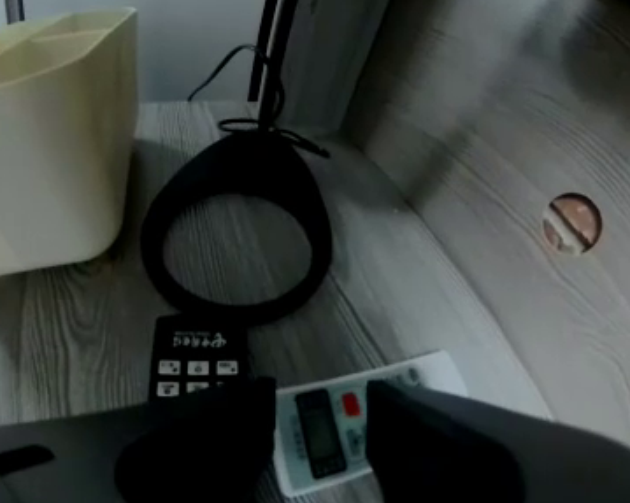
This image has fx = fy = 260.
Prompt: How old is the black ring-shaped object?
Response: The photo doesn't show how old it is, so I can't tell.

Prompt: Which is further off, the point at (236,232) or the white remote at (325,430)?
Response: The point at (236,232)

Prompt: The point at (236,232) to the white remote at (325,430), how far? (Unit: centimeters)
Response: Around 15.3 centimetres

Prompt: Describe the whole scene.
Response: A few household items sit on a grey wood-grain surface, including a cream container, a black ring-shaped base with a cable behind it, and two remotes. A wood-grain panel with a round hole stands on the right, and the dark gripper fingers reach in from the bottom.

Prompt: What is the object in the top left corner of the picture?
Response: It is a cream plastic container with an open, divided top.

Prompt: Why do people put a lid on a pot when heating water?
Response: A lid keeps the heat in, so the water boils sooner.

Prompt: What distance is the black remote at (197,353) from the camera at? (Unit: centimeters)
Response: Around 12.2 centimetres

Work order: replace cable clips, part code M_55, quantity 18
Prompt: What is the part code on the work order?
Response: M_55

